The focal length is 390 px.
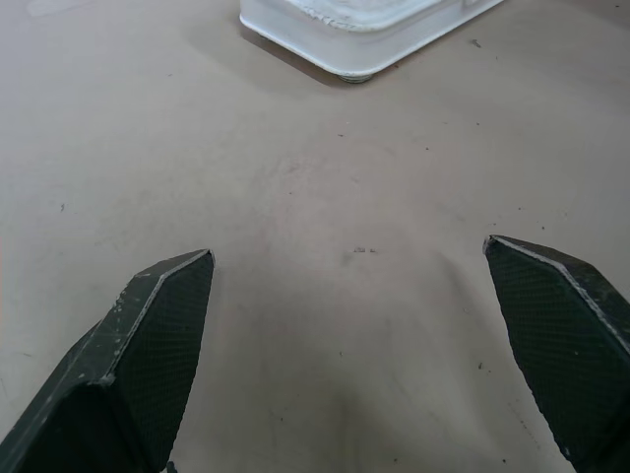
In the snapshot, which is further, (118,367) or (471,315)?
(471,315)

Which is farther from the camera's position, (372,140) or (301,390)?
(372,140)

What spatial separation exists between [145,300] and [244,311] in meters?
0.045

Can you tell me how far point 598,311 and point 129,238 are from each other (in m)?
0.123

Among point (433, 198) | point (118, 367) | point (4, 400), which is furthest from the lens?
point (433, 198)

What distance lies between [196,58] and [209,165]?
0.078m

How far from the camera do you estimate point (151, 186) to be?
0.455 feet

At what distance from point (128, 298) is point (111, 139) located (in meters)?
0.110

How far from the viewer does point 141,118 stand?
0.162 metres

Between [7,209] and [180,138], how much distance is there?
65mm

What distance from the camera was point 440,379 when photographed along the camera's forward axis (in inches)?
4.00

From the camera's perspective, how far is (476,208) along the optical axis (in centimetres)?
13.5

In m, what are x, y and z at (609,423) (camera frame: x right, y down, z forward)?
(0.045, 0.029, 0.059)

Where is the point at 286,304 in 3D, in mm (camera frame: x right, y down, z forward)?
(-8, 19, 113)

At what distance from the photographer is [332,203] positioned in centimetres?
13.7

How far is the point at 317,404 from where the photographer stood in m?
0.097

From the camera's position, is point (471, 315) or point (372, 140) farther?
point (372, 140)

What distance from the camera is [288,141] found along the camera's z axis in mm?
156

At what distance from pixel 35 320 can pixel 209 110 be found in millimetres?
103

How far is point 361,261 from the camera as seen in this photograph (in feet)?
0.401

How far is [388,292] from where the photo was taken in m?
0.117

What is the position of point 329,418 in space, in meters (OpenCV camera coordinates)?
(0.003, 0.044, 0.095)

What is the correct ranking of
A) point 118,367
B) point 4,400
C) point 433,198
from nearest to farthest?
point 118,367
point 4,400
point 433,198
